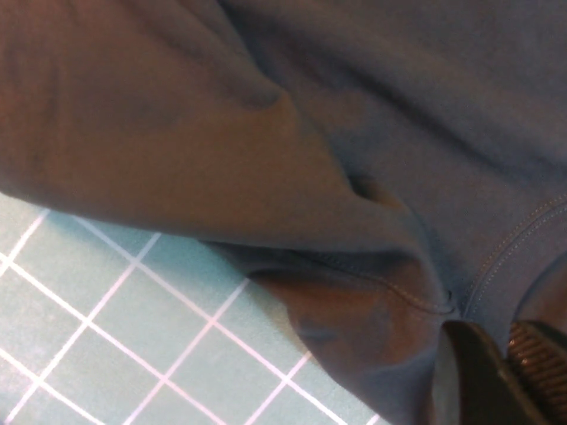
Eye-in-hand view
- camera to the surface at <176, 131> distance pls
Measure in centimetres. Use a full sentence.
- The surface at <176, 131> has a depth from the camera of 26 centimetres.
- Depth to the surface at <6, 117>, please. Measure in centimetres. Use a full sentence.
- Relative to the camera, the surface at <6, 117> sits at a depth of 26 centimetres.
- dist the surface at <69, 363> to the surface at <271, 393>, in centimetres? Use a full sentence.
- The surface at <69, 363> and the surface at <271, 393> sit about 11 centimetres from each other.
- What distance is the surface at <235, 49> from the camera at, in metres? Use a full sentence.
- Seen from the camera, the surface at <235, 49> lies at a depth of 0.25 metres.
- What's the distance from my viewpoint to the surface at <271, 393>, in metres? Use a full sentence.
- The z-distance from the camera to the surface at <271, 393> is 0.27 metres.
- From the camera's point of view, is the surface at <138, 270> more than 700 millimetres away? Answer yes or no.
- No.
